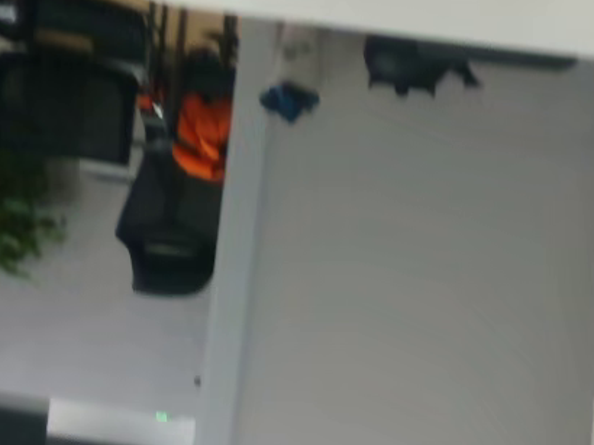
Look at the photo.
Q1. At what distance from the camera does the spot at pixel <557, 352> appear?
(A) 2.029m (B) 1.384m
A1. (B) 1.384m

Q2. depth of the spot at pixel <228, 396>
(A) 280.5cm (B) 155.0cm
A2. (B) 155.0cm

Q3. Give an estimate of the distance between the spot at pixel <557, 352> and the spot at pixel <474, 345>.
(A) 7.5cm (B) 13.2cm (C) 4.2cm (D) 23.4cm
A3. (B) 13.2cm

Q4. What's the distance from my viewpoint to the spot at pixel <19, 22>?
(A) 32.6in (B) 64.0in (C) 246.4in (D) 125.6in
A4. (B) 64.0in

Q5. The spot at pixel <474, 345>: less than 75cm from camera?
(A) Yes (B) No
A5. (B) No

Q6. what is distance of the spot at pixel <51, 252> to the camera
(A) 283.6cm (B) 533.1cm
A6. (B) 533.1cm

